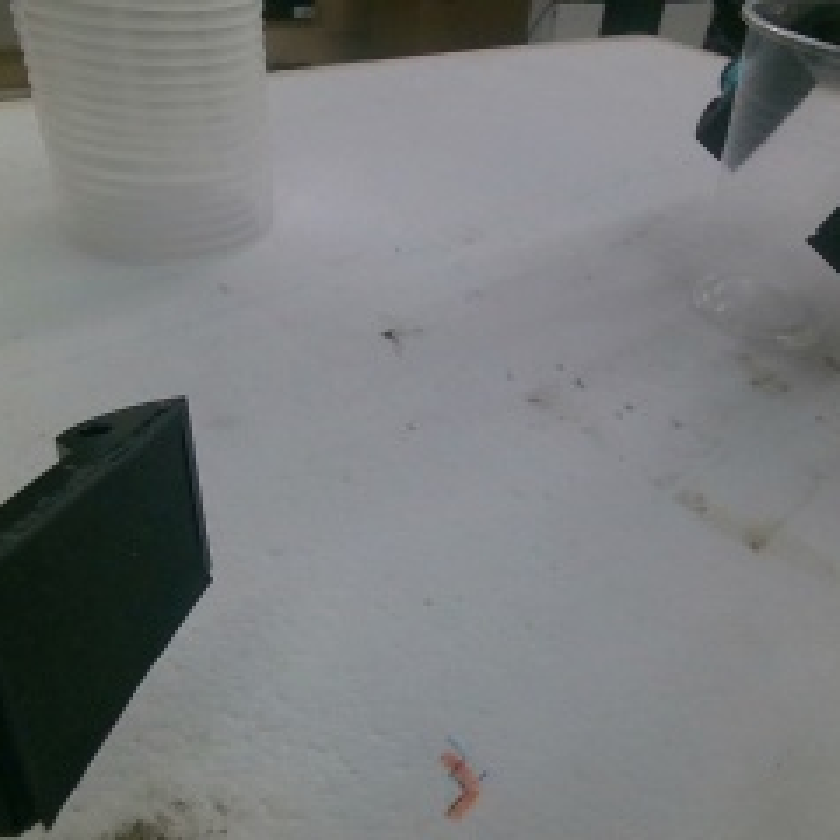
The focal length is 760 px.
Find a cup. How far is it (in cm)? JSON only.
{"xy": [145, 68], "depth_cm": 21.4}
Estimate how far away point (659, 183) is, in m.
0.366
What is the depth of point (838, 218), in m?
0.211
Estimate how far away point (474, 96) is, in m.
0.441
